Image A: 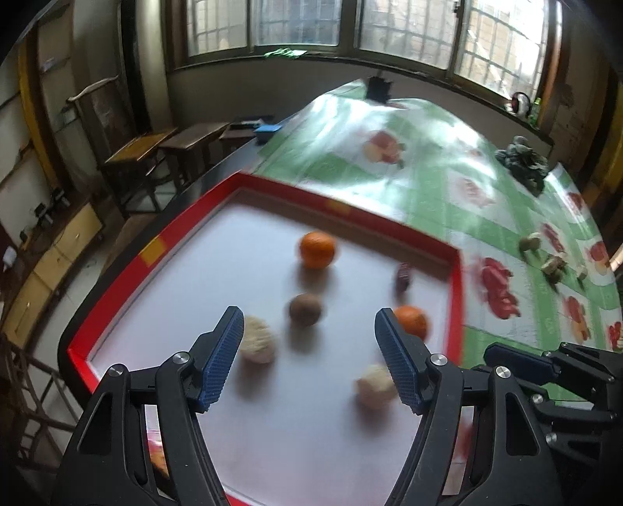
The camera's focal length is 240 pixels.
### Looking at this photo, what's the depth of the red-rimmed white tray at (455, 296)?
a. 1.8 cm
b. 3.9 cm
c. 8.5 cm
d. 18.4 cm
d

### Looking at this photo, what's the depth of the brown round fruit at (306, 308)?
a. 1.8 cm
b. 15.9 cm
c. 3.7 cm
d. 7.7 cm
b

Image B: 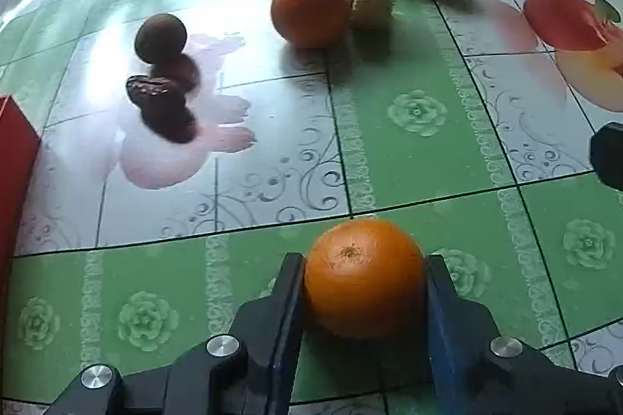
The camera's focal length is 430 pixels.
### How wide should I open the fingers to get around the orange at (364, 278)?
3.2 cm

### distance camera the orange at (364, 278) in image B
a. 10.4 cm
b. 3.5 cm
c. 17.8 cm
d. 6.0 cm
a

